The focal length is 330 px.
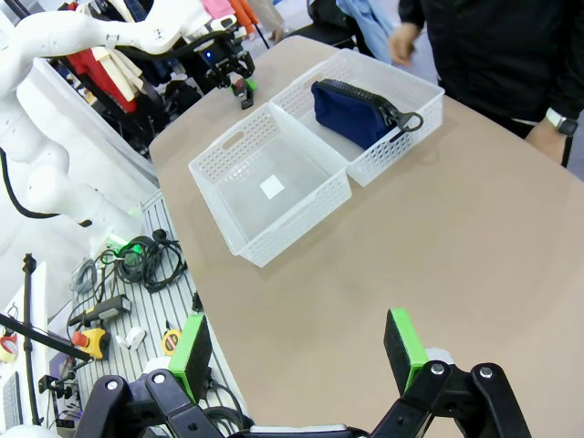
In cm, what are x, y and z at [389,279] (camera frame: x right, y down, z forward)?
(13.1, 7.3, 43.5)

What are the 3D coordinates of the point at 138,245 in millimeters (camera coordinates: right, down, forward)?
(-456, 56, 911)

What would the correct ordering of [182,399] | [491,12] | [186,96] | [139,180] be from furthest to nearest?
[186,96]
[139,180]
[491,12]
[182,399]

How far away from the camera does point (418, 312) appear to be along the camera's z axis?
0.395 meters

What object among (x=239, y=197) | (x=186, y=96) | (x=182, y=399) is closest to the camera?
(x=182, y=399)

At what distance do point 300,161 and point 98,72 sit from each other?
155.5 centimetres

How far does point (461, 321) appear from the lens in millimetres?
363

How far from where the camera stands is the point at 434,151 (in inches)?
20.04

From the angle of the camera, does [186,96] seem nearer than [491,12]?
No

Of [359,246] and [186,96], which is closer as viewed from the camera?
[359,246]

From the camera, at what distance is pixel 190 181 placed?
2.495 feet

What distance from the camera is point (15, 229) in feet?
5.113

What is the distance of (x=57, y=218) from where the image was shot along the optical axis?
1741mm

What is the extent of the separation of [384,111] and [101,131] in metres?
1.912

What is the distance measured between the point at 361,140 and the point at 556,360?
46.5cm

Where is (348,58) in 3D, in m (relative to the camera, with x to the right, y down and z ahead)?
(0.121, -0.365, 0.655)

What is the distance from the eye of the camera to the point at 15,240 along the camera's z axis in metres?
1.590

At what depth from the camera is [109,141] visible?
1873mm

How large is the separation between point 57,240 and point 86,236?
0.706 feet

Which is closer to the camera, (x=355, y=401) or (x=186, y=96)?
(x=355, y=401)

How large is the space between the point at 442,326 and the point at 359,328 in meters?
0.108

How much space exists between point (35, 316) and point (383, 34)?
2368mm

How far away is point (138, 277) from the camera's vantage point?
2.756 ft
